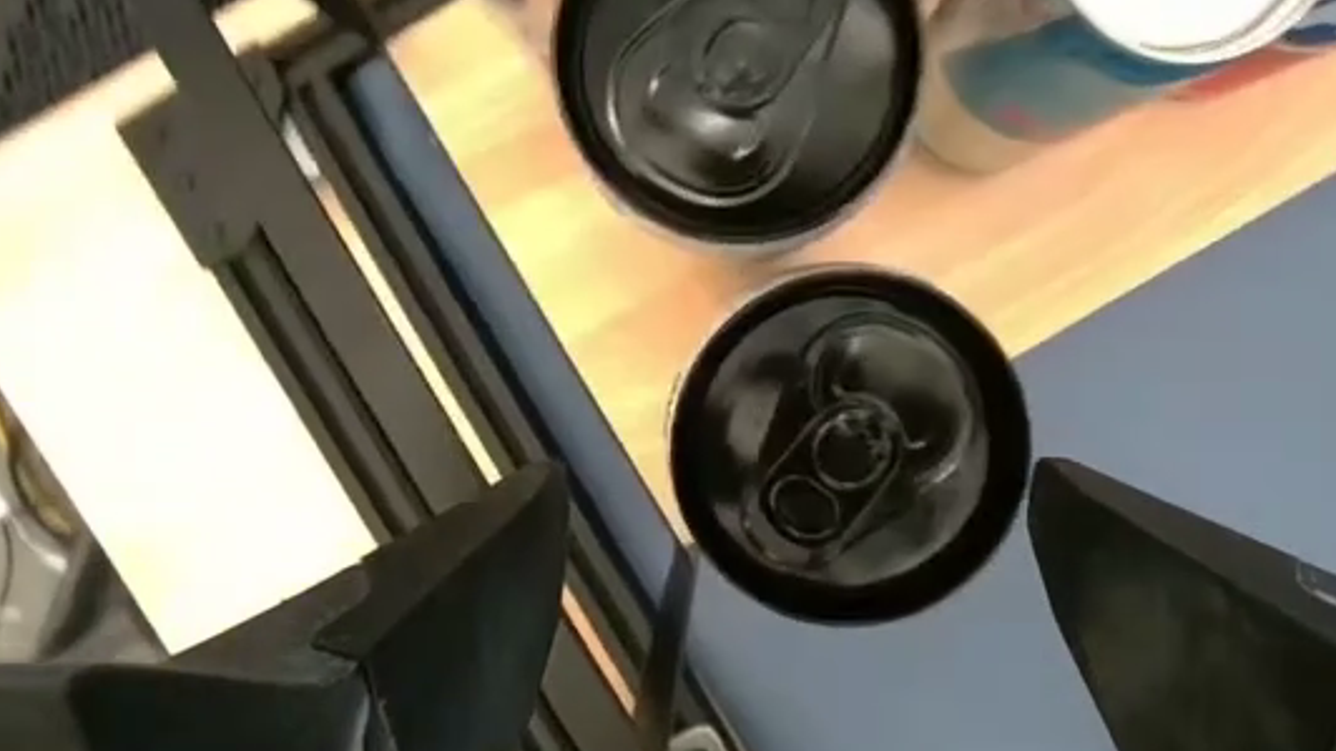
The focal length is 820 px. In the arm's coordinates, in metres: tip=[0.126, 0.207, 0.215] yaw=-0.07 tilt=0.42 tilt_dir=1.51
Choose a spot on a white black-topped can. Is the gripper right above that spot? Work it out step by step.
White black-topped can: at (850, 443)
Spot straight below the gripper: (756, 449)
Gap right in the image ~ 0.009 m
Gap up in the image ~ 0.009 m
Image right, in the arm's axes = (cos(yaw), sin(yaw)) = (cos(-0.07), sin(-0.07)) = (0.998, -0.070)
Image up, in the arm's axes = (-sin(yaw), cos(yaw)) = (0.070, 0.998)
Move = gap right * image right + gap up * image up = 0.009 * (0.998, -0.070) + 0.009 * (0.070, 0.998) = (0.010, 0.008) m
Goal = tip + move = (0.126, 0.207) + (0.010, 0.008) = (0.136, 0.215) m
Distance to move = sqrt(0.010**2 + 0.008**2) = 0.013 m
Lined up (within 0.02 m)? 0.013 < 0.02, so yes
